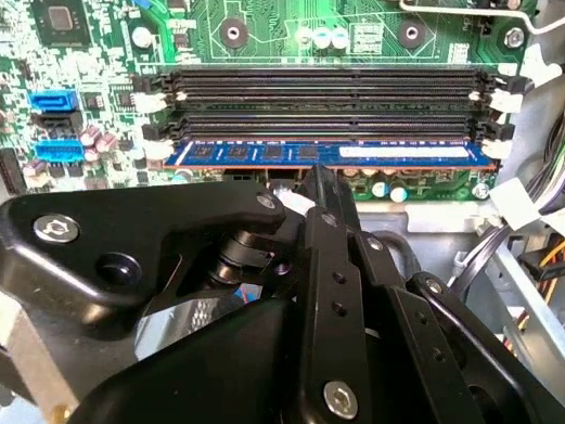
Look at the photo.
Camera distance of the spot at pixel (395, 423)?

About 2.9 inches.

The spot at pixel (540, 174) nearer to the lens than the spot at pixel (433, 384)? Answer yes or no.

No

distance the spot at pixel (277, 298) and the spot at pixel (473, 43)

Just about 5.9 inches.

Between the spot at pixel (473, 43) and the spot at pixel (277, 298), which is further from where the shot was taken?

The spot at pixel (473, 43) is the farther one.

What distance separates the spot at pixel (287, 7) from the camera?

Maybe 6.9 inches.

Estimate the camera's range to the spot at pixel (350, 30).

7.0 inches or so.

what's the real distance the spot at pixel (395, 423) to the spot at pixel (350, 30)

Looks like 6.1 inches.

